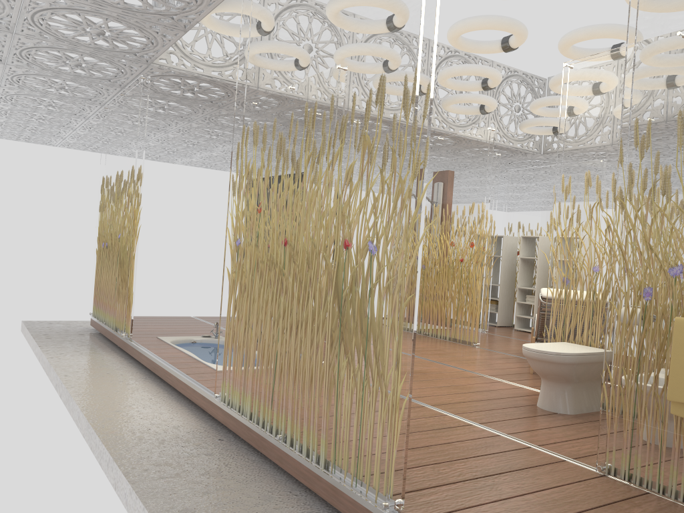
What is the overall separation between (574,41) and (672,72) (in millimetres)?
2837

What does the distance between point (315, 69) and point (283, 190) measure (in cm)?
63

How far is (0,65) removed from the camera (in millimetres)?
6520

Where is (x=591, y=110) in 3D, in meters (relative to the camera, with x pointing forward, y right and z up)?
(4.43, 1.87, 1.09)

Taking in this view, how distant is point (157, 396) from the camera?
4.37 meters

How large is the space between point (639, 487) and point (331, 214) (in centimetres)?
187

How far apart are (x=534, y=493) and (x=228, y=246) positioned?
2.20 metres

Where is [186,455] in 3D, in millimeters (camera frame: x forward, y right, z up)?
(3181, -837, -1071)

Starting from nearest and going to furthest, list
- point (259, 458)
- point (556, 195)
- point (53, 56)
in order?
point (259, 458) → point (556, 195) → point (53, 56)

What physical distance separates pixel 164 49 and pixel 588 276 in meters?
4.25

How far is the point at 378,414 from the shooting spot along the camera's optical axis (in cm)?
230

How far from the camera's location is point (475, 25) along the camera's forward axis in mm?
5087

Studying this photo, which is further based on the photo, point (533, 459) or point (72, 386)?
point (72, 386)

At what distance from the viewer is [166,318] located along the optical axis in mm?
7583

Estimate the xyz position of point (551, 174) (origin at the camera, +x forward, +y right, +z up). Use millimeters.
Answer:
(9217, 3258, 1273)

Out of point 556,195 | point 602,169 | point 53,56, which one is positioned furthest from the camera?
point 53,56

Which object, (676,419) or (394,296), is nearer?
(394,296)

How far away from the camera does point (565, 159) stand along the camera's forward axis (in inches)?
181

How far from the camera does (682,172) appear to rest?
8.57 feet

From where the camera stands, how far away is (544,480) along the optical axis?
272 cm

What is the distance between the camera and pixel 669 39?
2.70 meters

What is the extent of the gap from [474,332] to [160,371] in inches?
147
